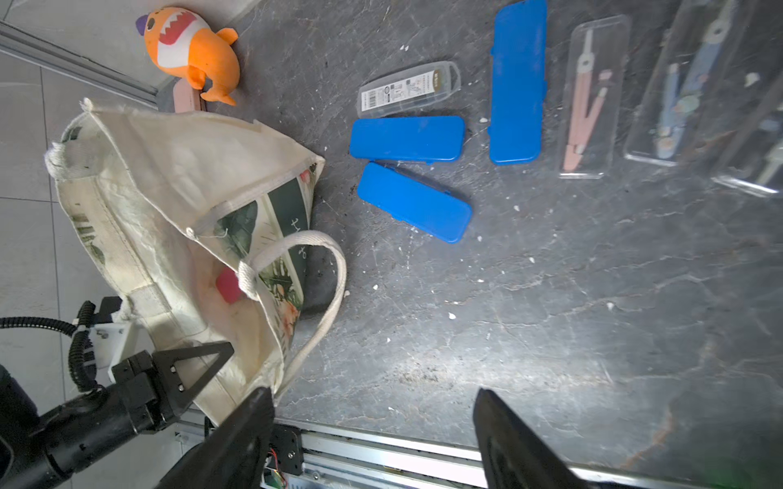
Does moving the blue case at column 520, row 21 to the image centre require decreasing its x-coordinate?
yes

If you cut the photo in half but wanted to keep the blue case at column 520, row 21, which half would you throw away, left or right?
left

